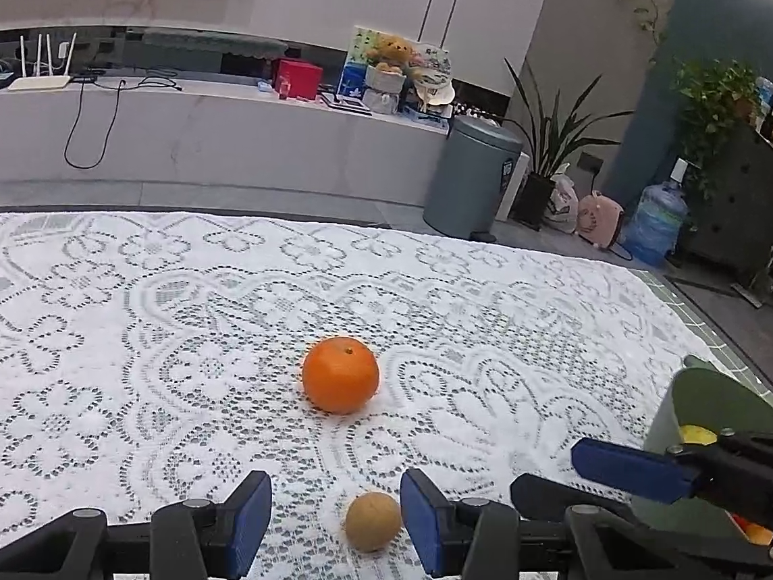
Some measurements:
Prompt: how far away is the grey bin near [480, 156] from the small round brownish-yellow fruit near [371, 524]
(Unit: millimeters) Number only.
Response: 1536

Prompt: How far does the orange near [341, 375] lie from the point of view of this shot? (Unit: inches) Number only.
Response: 10.8

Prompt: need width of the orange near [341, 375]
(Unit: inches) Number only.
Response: 1.7

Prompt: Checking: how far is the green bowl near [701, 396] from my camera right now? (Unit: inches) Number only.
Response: 11.5

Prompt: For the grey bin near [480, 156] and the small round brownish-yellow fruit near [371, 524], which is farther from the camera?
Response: grey bin

